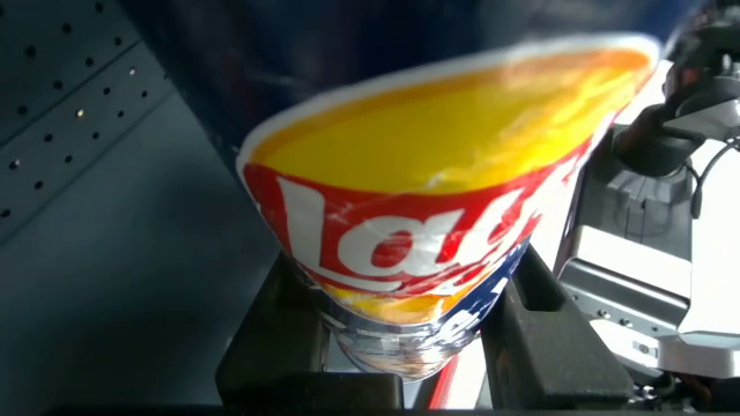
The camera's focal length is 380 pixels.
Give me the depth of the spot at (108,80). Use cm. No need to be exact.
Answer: 27 cm
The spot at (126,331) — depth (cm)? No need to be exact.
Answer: 25 cm
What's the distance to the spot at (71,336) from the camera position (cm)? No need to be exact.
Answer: 24 cm
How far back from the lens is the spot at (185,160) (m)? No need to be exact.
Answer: 0.31 m
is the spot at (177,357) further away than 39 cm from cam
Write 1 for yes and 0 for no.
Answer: 0
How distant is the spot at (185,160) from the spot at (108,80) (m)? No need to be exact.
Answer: 0.08 m
